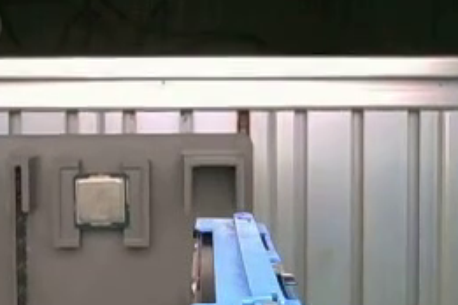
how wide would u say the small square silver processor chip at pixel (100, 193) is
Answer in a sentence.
The true width of the small square silver processor chip at pixel (100, 193) is 3.4 centimetres.
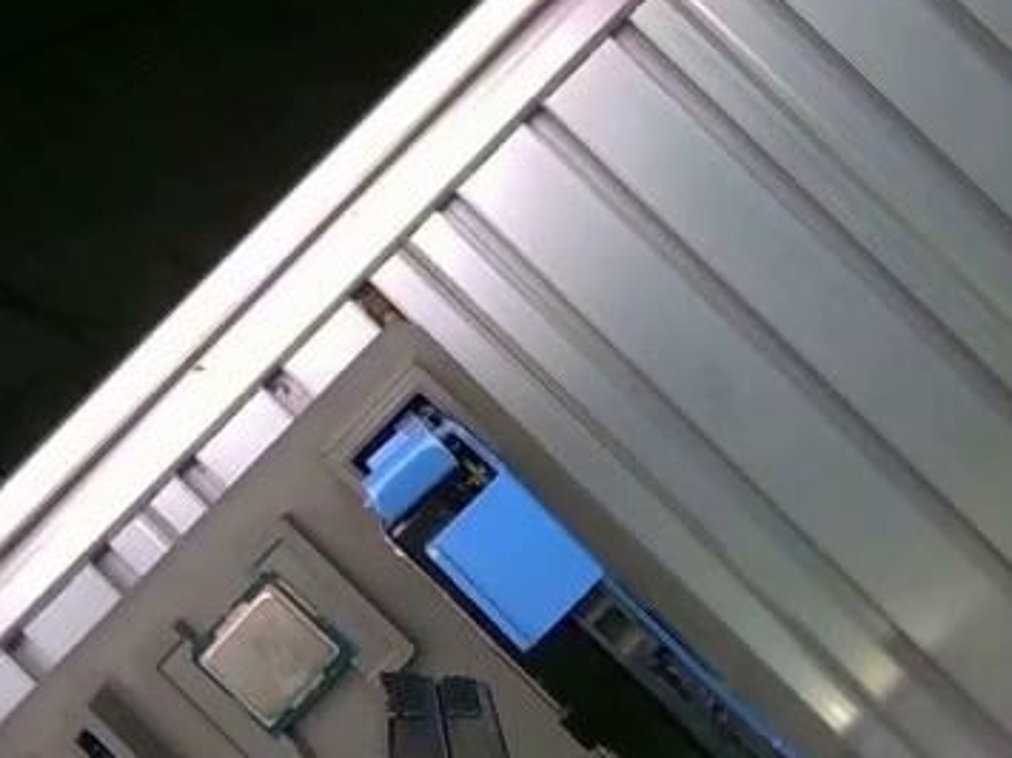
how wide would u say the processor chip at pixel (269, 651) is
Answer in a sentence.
The true width of the processor chip at pixel (269, 651) is 3.6 centimetres.
